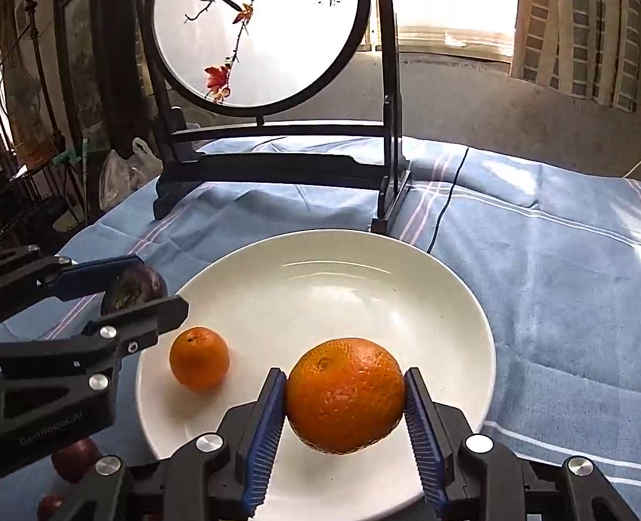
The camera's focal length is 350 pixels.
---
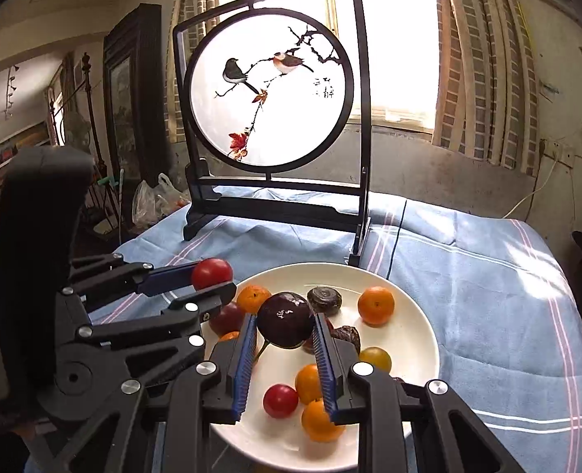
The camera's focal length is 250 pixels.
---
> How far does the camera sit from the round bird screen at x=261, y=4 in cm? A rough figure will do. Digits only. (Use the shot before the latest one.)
32
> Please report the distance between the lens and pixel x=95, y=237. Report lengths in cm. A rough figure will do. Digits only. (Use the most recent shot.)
194
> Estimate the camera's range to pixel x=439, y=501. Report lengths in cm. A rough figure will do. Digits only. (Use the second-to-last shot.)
6
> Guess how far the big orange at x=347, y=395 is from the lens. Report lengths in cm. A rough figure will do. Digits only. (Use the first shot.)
10
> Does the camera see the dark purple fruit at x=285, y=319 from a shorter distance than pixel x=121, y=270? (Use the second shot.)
yes
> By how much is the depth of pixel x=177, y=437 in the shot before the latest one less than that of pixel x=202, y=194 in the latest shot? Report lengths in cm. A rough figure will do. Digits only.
32
